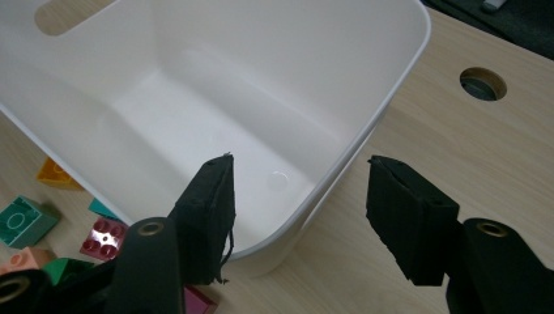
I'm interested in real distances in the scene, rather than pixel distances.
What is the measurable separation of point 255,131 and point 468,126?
0.22 metres

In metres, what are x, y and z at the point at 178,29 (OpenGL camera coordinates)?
(-0.108, 0.139, -0.310)

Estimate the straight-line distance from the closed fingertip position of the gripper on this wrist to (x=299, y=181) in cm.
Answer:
15.0

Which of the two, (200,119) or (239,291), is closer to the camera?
(239,291)

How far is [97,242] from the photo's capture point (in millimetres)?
232

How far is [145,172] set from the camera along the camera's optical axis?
10.54 inches

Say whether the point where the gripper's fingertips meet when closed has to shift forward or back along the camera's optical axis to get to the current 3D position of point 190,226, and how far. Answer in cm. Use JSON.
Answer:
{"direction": "back", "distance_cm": 4.3}

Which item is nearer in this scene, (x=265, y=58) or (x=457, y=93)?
(x=265, y=58)

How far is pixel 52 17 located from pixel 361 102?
1.404ft

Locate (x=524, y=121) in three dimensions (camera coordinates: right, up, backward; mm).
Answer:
(257, 37, -293)

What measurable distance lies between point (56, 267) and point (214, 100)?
0.20 m

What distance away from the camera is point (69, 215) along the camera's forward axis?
0.26 m

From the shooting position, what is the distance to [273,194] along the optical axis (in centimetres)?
25.7

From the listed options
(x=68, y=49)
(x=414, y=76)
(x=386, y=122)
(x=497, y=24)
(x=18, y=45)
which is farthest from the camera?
(x=497, y=24)

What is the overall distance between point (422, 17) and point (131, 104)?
282mm

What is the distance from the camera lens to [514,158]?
272 millimetres

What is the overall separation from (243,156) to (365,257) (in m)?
0.14

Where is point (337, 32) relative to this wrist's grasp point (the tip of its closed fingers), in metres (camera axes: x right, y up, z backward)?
(0.038, 0.102, -0.104)

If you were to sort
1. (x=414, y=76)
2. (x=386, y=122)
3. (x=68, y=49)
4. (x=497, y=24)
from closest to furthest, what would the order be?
(x=68, y=49) → (x=386, y=122) → (x=414, y=76) → (x=497, y=24)

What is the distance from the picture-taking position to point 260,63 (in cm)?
29.4

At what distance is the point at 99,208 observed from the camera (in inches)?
8.87

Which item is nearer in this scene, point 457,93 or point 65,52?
point 65,52

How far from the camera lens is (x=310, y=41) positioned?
0.781 feet

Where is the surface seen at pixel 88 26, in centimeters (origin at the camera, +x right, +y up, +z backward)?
(-16.5, 11.3, -24.6)

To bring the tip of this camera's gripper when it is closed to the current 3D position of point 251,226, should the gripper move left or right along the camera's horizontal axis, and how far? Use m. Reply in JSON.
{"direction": "left", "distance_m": 0.030}

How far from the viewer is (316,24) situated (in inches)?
8.80

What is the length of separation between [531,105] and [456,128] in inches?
3.60
